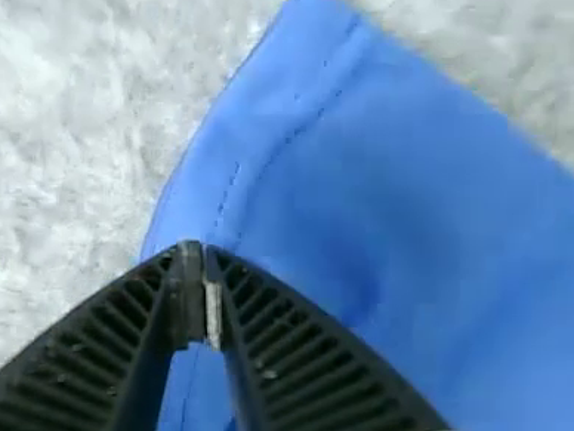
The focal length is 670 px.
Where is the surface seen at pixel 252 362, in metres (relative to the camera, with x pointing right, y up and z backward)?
(-0.005, -0.021, -0.099)

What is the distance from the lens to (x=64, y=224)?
0.508 ft

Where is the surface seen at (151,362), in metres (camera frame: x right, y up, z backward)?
(-0.021, -0.023, -0.107)

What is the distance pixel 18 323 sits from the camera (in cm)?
16.0

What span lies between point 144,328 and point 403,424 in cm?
4.2

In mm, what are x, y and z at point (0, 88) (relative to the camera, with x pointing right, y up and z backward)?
(-62, 27, -139)

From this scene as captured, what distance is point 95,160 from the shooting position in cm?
14.9

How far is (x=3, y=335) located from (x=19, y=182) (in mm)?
39

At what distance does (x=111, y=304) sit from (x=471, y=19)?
3.75 inches

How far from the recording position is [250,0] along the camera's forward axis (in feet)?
0.453

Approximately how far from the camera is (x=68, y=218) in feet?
0.506

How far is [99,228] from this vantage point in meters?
0.156

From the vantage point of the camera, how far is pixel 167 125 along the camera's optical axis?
0.148 meters

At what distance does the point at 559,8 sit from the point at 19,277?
135 mm

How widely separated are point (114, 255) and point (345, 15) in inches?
3.02

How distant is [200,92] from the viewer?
0.145 metres

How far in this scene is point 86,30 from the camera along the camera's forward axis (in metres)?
0.136

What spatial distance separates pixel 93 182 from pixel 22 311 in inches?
1.44
